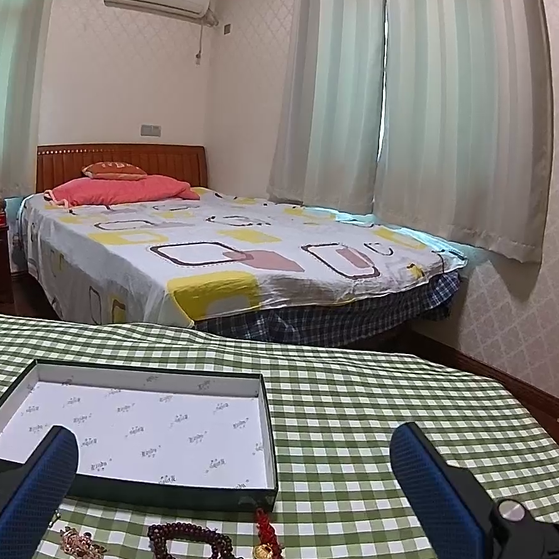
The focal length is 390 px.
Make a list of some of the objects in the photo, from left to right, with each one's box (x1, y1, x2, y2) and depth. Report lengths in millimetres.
bed: [20, 145, 465, 346], 894 mm
red pillow: [43, 175, 199, 208], 2099 mm
red pillow: [82, 162, 147, 180], 2226 mm

